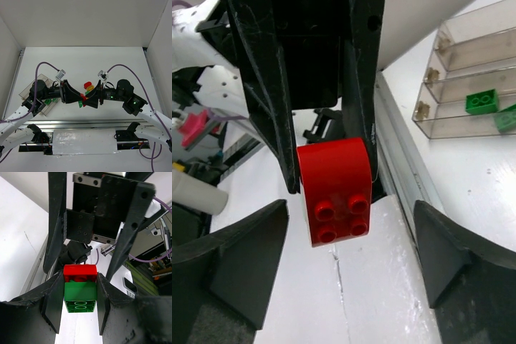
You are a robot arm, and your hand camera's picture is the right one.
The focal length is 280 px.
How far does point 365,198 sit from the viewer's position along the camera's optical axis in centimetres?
13.2

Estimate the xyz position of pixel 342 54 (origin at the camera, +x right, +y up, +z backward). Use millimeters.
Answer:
(-1, 74, -176)

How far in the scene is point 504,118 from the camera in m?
0.38

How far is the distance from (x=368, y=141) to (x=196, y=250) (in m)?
0.09

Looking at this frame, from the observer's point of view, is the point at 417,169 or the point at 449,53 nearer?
the point at 417,169

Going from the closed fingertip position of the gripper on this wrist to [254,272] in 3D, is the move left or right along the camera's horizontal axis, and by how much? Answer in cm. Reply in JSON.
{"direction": "left", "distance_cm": 3.6}

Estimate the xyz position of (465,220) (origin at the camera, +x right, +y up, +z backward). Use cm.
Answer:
(17.5, -7.1, -39.6)

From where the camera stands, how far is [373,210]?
1.654ft

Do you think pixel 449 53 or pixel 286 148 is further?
pixel 449 53

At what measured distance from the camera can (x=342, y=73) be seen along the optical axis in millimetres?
185

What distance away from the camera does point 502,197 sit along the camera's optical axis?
0.38 m

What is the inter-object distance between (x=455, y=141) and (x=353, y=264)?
0.902 ft

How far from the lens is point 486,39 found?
1.685 ft

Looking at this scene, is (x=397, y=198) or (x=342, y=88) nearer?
(x=342, y=88)

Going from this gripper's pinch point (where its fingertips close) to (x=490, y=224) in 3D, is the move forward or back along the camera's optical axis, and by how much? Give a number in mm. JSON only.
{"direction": "forward", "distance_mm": 222}

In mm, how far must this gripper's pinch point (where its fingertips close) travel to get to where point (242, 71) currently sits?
101

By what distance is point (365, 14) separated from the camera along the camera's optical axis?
14.2 centimetres

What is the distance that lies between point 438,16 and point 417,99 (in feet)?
1.07

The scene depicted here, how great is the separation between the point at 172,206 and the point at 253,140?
123.2cm

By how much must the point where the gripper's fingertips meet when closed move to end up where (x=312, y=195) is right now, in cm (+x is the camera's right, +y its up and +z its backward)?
(-1.7, 0.8, 2.3)

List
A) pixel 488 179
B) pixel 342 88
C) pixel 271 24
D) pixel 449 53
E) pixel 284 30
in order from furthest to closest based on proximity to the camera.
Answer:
pixel 449 53 → pixel 488 179 → pixel 342 88 → pixel 284 30 → pixel 271 24

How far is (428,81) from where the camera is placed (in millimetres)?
500

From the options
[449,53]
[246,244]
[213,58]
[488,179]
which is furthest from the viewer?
[449,53]

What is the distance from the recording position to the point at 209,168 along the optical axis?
8.721 ft

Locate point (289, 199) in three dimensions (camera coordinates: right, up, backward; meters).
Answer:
(-0.133, -0.067, -0.695)

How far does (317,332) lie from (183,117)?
130.8 centimetres
